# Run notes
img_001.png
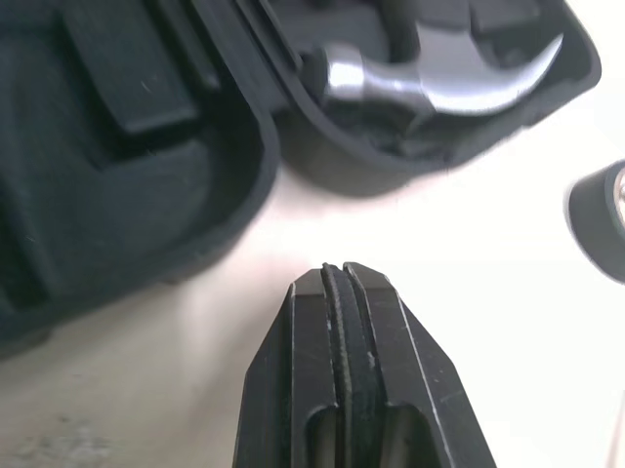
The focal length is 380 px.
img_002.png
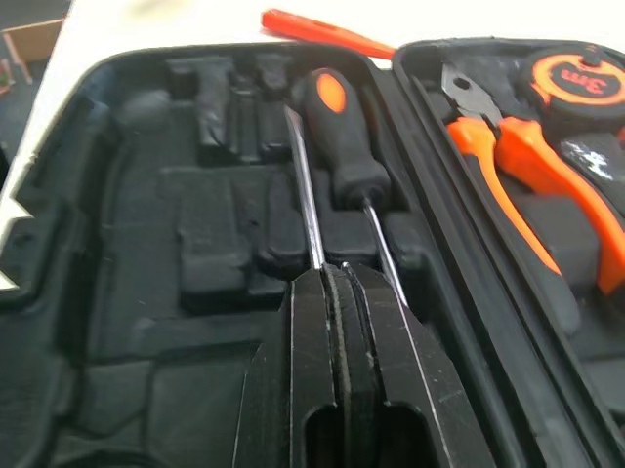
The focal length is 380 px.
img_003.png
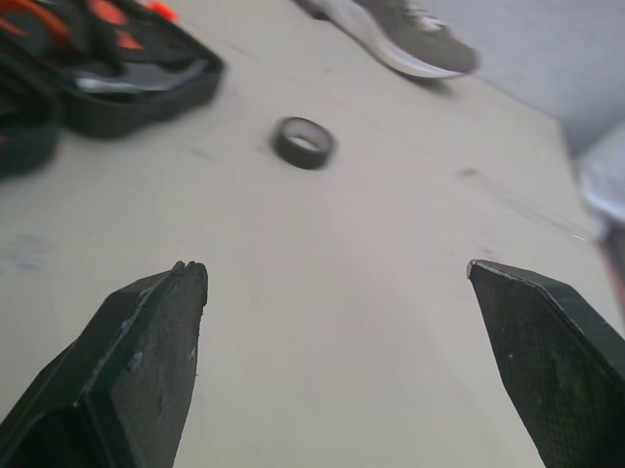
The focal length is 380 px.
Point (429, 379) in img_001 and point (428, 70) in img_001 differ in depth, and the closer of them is point (429, 379) in img_001.
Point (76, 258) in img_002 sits 12.6cm from the camera.
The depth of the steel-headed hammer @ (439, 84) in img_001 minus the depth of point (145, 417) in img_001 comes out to 2.7cm.
